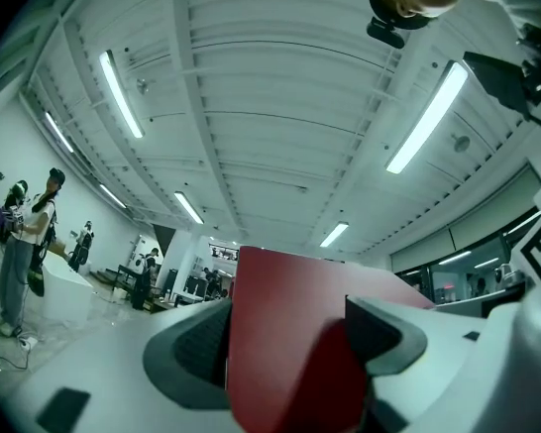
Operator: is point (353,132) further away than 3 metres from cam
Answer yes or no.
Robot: No.
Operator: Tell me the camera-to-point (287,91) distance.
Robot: 1.17 metres.
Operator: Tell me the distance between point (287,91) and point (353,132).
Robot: 0.77 metres.
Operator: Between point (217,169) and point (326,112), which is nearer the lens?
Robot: Point (326,112).
